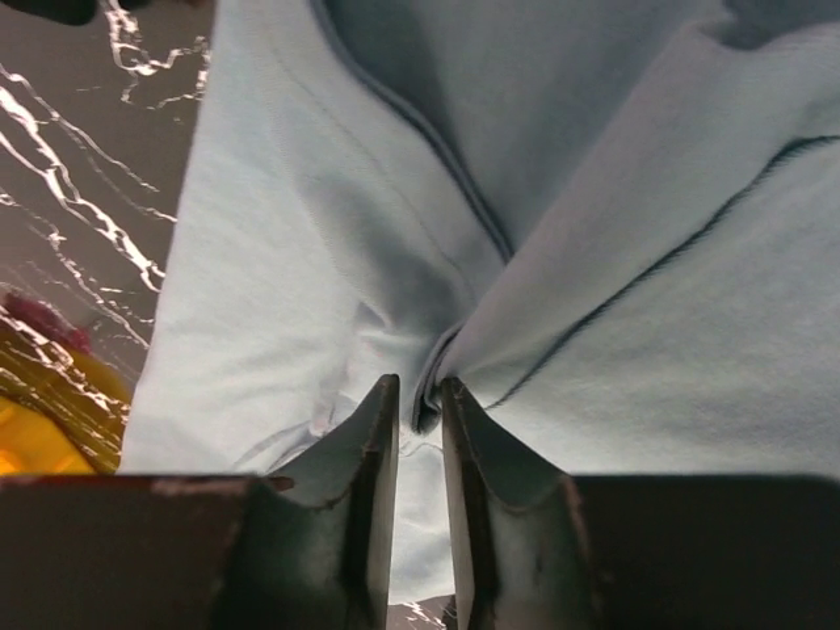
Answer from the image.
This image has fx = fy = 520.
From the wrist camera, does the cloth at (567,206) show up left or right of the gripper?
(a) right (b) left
(a) right
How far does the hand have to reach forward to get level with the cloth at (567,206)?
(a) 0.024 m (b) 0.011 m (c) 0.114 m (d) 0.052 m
(a) 0.024 m
